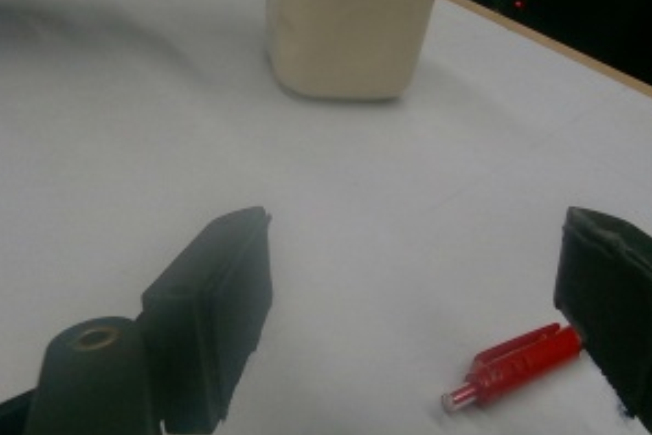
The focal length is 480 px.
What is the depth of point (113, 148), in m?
0.206
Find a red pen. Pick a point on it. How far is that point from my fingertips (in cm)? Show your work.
Where the fingertips would meet: pixel (414, 253), depth ~ 11.2 cm
Red pen: pixel (514, 363), depth ~ 15.2 cm
Ahead = object depth - fingertip depth = 15.2 - 11.2 = 4.0 cm
Right of the fingertips ~ 3.5 cm
Down from the fingertips ~ 3.7 cm
Total distance = sqrt(ahead**2 + right**2 + down**2) = sqrt(4.0**2 + 3.5**2 + 3.7**2) = 6.5 cm
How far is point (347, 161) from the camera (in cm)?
23.4
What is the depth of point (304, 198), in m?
0.207
